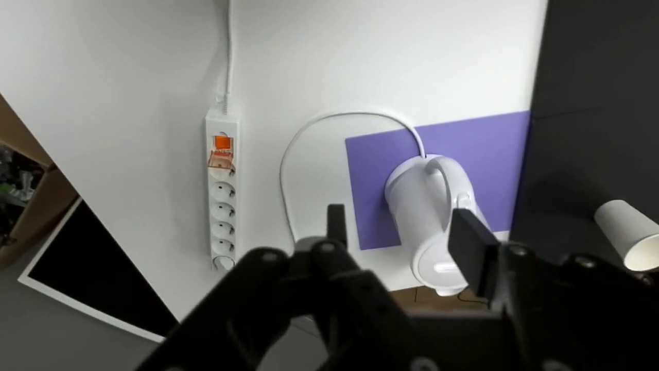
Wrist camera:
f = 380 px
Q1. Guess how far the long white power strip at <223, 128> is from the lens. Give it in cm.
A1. That's 53.3 cm.

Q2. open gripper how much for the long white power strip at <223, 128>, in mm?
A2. My estimate is 49 mm.

